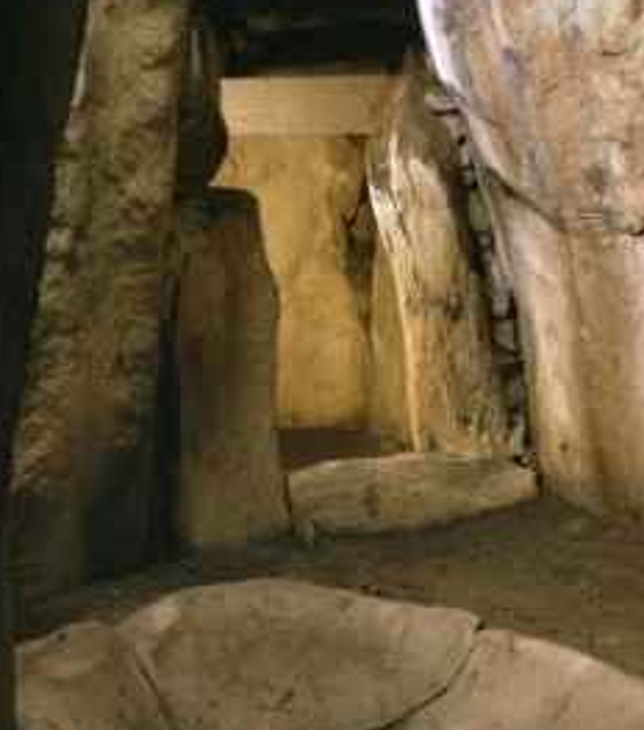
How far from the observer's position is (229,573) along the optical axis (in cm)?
381

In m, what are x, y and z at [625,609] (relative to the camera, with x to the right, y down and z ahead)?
(0.81, 0.65, 3.66)

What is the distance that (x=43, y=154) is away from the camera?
136 centimetres

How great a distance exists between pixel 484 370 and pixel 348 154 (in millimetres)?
4959

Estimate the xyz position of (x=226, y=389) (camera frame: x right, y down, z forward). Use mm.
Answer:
(-275, 71, 4003)

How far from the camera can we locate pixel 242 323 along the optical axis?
4039mm

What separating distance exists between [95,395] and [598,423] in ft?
5.68

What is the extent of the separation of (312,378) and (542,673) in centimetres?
704

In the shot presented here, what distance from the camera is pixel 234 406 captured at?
13.3ft

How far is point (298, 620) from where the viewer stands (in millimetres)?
3457

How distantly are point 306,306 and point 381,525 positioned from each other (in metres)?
5.83

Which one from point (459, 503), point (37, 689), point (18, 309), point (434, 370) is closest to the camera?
point (18, 309)

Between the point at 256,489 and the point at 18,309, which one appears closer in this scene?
the point at 18,309

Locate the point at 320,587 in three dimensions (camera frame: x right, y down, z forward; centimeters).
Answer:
(0, 58, 359)

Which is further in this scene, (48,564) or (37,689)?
(48,564)

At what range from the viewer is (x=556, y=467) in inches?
189

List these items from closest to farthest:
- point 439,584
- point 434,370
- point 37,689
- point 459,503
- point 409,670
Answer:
1. point 37,689
2. point 409,670
3. point 439,584
4. point 459,503
5. point 434,370

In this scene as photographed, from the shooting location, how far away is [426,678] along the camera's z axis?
3.34 meters

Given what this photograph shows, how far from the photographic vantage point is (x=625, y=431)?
168 inches

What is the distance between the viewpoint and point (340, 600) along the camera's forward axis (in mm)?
3504

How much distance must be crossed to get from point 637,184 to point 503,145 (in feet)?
2.32

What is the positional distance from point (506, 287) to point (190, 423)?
6.29 ft

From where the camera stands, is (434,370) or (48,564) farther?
(434,370)
